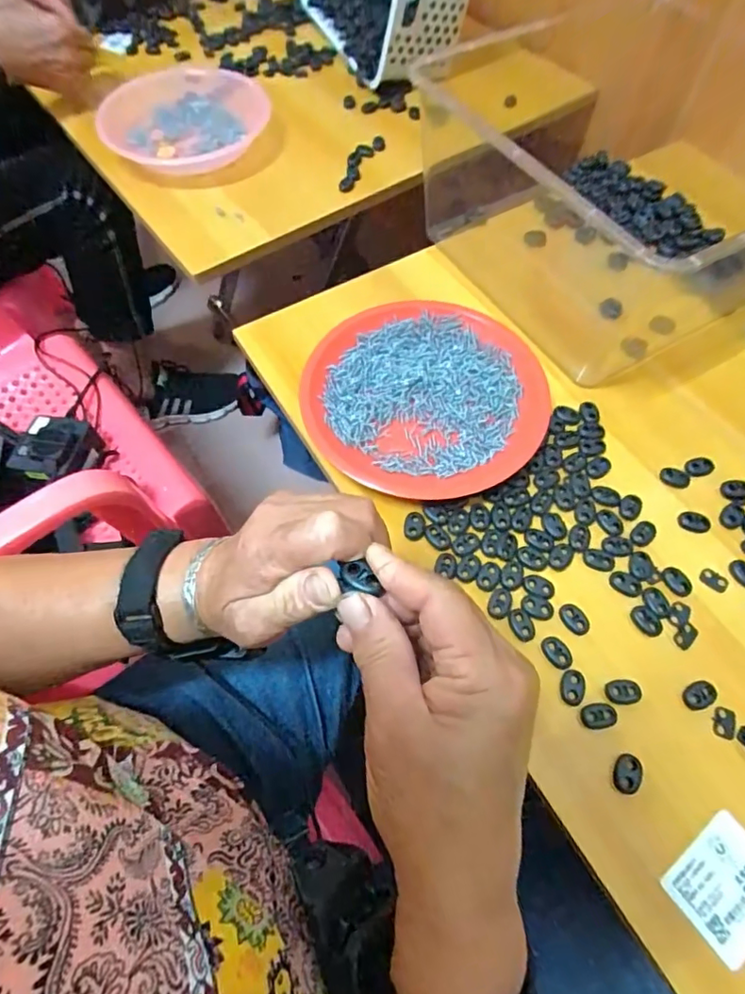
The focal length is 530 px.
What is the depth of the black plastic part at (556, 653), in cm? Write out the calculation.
Edge pixels: (544, 639), (569, 667)
True size ≈ 2.5 cm
Apparent size = √((569 - 544)² + (667 - 639)²) = 38 px
Distance from the camera = focal length · true size / apparent size = 530 · 2.5 / 38 = 34.9 cm
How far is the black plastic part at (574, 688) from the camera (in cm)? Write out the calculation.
Edge pixels: (572, 669), (572, 707)
True size ≈ 2.4 cm
Apparent size = 707 - 669 = 38 px
Distance from the camera = focal length · true size / apparent size = 530 · 2.4 / 38 = 33.5 cm
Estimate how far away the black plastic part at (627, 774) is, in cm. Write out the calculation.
Edge pixels: (626, 753), (626, 795)
True size ≈ 2.5 cm
Apparent size = 795 - 753 = 42 px
Distance from the camera = focal length · true size / apparent size = 530 · 2.5 / 42 = 31.5 cm
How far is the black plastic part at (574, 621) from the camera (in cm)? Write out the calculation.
Edge pixels: (563, 604), (585, 634)
True size ≈ 2.5 cm
Apparent size = √((585 - 563)² + (634 - 604)²) = 37 px
Distance from the camera = focal length · true size / apparent size = 530 · 2.5 / 37 = 35.8 cm
